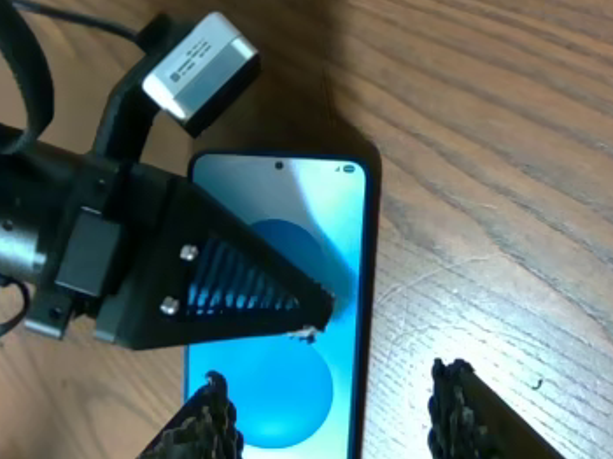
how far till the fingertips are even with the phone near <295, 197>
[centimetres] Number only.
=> 15
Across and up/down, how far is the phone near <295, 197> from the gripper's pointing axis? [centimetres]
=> left 1, down 2
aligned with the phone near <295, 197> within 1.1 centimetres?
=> No.
